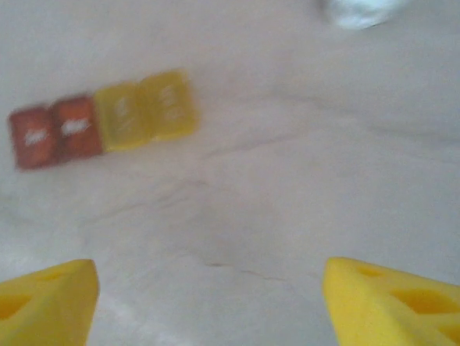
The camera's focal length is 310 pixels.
Which way and how far, horizontally and vertically, to line the fingers up with the pill box near (105, 128)?
[A] left: 65 millimeters; up: 6 millimeters
[B] right: 65 millimeters; up: 6 millimeters
Answer:
[A] left: 65 millimeters; up: 6 millimeters
